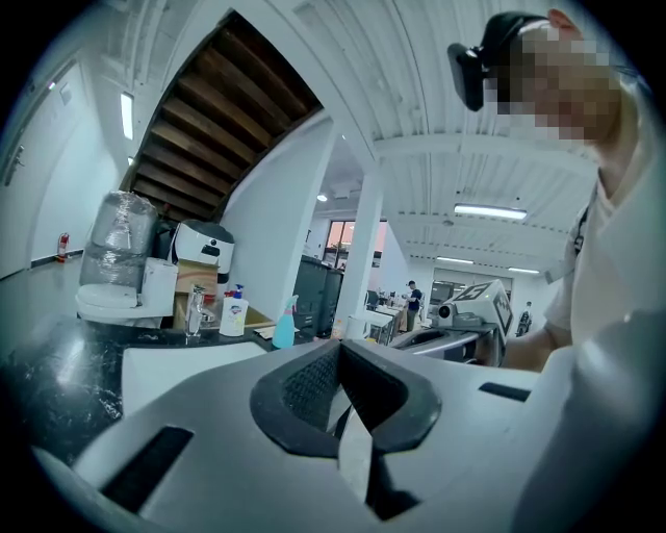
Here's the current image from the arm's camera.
1. Does point x=346, y=289 lie beyond 0.8 metres of the camera?
Options: No | Yes
Yes
2. Can you tell how far point x=388, y=312 is from the camera?
Options: 6.42 metres | 2.97 metres
2.97 metres
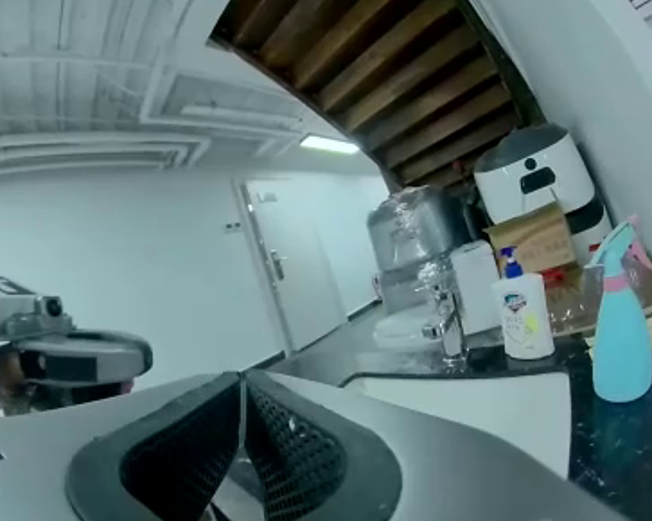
3. Does point x=207, y=106 lie beyond 1 metre of the camera?
Options: No | Yes
Yes
4. Can you tell how far point x=121, y=103 is from the camera?
Options: 3.05 metres | 1.56 metres
1.56 metres
